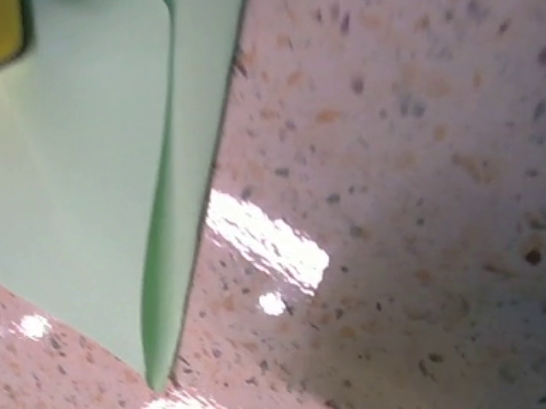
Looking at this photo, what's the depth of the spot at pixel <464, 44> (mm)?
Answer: I'd estimate 80 millimeters.
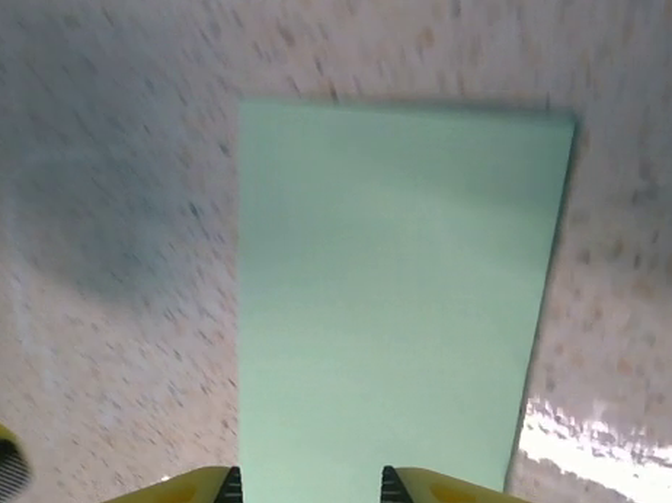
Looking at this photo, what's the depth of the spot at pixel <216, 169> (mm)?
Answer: I'd estimate 183 millimeters.
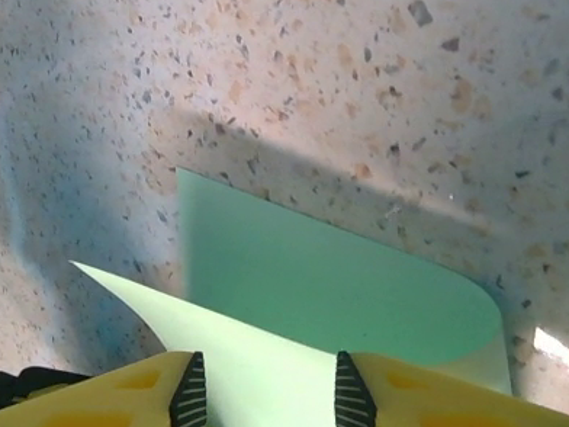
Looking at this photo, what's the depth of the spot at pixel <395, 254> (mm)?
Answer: I'd estimate 115 millimeters.
